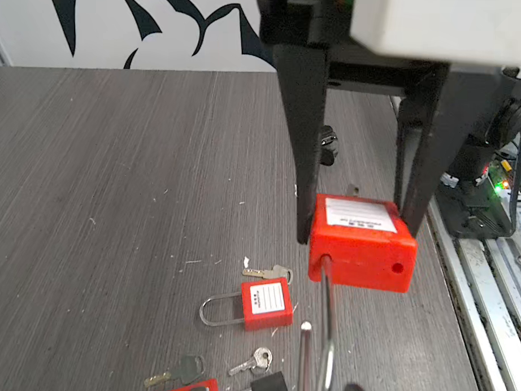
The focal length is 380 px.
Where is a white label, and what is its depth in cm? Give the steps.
Location: (347, 213)
Endpoints: (326, 211), (390, 218)
Size in the image = √((390 − 326)² + (218 − 211)²) = 64 px
Physical size ≈ 2.7 cm
Depth = focal length × physical size / size in the image = 380 × 2.7 / 64 = 16.0 cm
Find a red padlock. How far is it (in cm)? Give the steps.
Location: (366, 241)
Endpoints: (310, 236), (416, 249)
Size in the image = √((416 − 310)² + (249 − 236)²) = 107 px
Physical size ≈ 3.9 cm
Depth = focal length × physical size / size in the image = 380 × 3.9 / 107 = 13.9 cm
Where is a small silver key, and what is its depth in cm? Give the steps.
Location: (276, 272)
Endpoints: (250, 268), (292, 275)
Size in the image = √((292 − 250)² + (275 − 268)²) = 43 px
Physical size ≈ 4.6 cm
Depth = focal length × physical size / size in the image = 380 × 4.6 / 43 = 40.7 cm
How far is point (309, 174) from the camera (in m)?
0.161
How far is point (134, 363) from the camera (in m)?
0.339
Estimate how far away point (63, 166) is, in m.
0.512
